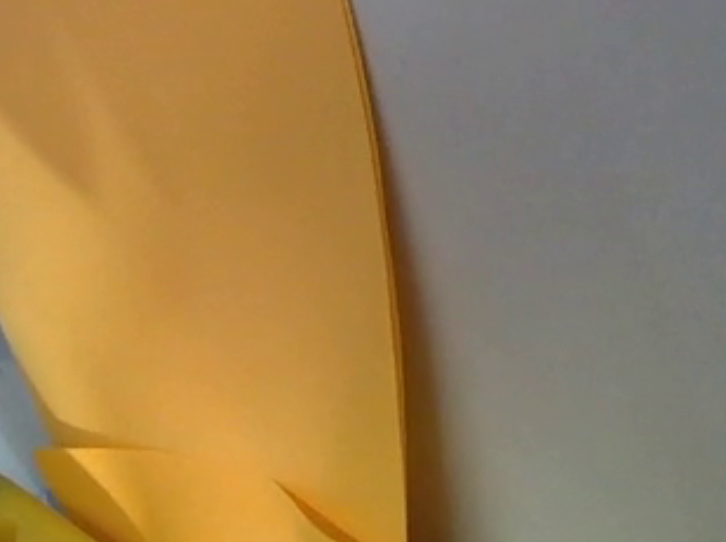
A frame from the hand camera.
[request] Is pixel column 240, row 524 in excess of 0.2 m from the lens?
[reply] Nope.
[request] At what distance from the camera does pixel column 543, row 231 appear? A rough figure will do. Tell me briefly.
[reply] Somewhere near 0.07 m.
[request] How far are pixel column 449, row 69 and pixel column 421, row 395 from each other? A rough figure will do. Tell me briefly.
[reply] Best guess: 0.03 m.
